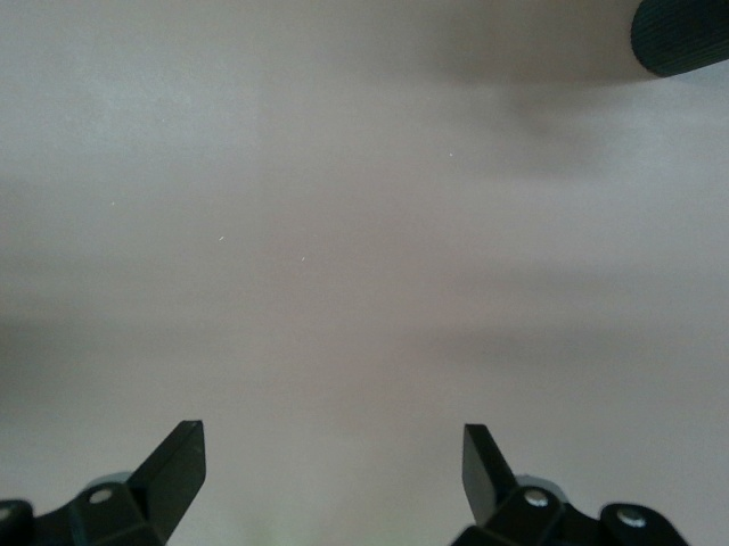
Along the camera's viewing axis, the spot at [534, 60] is 479 mm out.
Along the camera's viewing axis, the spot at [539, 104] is 489 mm out.
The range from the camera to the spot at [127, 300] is 540 mm.
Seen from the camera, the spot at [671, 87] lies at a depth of 486 mm.
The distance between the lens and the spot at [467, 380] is 567 mm.
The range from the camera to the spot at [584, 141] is 499 mm.
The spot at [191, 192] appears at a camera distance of 510 mm.
